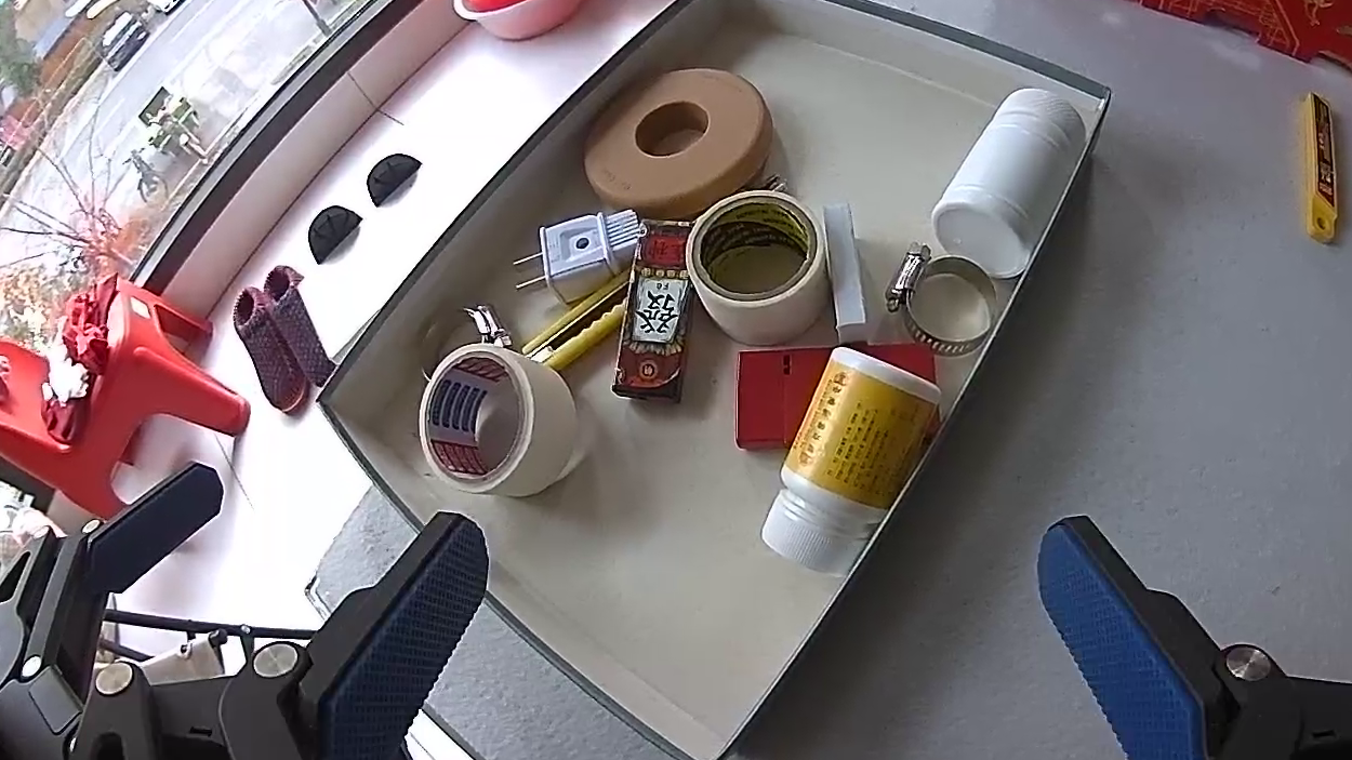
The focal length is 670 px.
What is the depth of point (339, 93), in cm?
118.0
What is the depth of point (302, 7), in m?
1.096
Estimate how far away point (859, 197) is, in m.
0.268
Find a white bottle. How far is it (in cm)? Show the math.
Location: (851, 458)
Opposite edges: (805, 567), (892, 366)
Apparent size = √((892 - 805)² + (567 - 366)²) = 219 px
True size ≈ 6.2 cm
Depth = focal length · true size / apparent size = 670 · 6.2 / 219 = 19.0 cm
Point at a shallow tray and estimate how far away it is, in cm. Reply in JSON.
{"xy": [635, 571], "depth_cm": 21.4}
